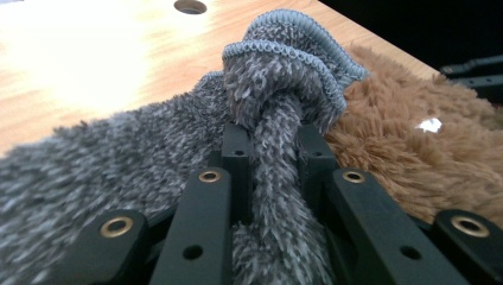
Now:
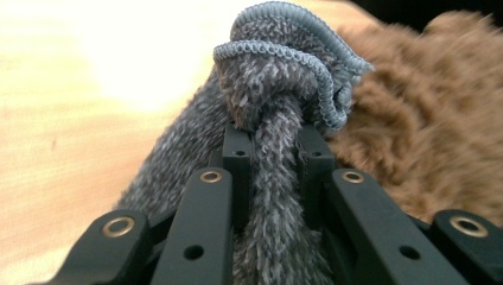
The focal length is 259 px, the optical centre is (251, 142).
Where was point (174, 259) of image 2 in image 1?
on the gripper
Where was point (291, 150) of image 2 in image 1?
moved
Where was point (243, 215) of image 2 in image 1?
moved
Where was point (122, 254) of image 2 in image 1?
on the gripper
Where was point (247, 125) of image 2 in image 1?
moved
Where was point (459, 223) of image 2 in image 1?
on the gripper
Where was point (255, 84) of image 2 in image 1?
moved
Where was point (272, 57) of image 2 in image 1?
moved
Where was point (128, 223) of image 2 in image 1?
on the gripper
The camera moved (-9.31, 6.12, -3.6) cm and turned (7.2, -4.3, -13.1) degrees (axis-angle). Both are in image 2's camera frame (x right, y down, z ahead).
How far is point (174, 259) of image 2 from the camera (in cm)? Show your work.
In image 1: it moves with the camera, so can't triangulate
Depth: about 4.9 cm
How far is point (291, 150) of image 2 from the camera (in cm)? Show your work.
In image 1: it moved, so can't triangulate
Depth: about 9.1 cm
